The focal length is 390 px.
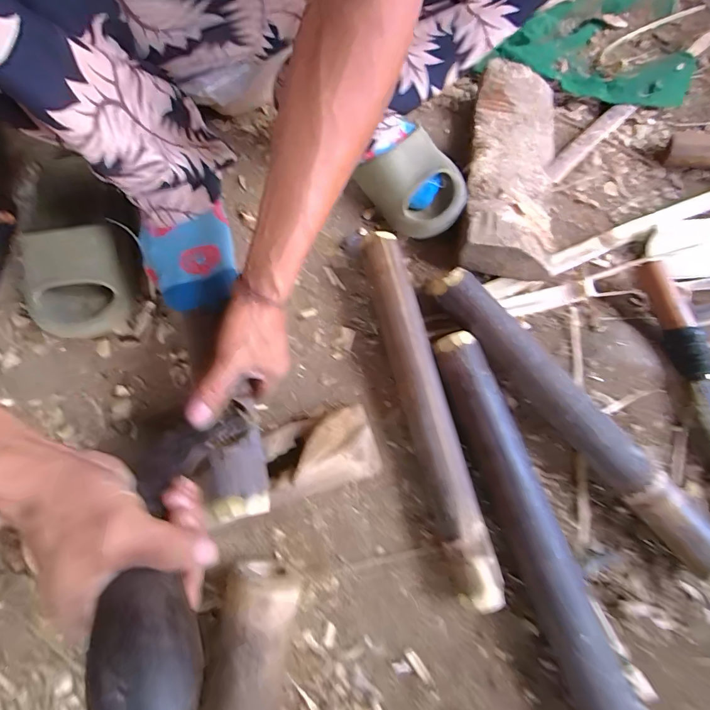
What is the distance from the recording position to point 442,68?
0.385 metres

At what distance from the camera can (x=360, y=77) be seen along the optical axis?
0.247 m

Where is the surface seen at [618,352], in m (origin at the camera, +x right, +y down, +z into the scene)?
(0.296, -0.002, 0.440)

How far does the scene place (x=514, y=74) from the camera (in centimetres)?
50.3

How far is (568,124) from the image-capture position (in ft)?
1.817

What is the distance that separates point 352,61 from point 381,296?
0.728ft

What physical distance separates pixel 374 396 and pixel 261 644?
0.241m

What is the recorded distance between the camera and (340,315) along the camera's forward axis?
46.5 centimetres

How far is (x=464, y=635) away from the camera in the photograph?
370mm

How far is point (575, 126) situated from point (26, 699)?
35.00 inches

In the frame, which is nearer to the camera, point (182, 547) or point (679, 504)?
point (182, 547)

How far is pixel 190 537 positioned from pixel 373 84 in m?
0.294

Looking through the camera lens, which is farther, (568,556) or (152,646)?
(568,556)

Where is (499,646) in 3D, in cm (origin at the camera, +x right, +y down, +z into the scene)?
(13.5, 27.3, 36.7)

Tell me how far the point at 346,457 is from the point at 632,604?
31.4 centimetres

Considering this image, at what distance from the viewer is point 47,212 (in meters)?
0.465

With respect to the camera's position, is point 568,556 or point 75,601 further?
point 568,556

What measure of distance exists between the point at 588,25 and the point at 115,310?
805 millimetres

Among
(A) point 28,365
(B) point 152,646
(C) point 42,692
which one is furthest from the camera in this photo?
(A) point 28,365

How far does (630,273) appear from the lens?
18.84 inches

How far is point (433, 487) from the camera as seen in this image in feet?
1.266

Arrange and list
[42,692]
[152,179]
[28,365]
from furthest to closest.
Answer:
[28,365], [42,692], [152,179]

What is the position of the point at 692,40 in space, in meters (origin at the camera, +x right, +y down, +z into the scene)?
(0.511, -0.476, 0.594)
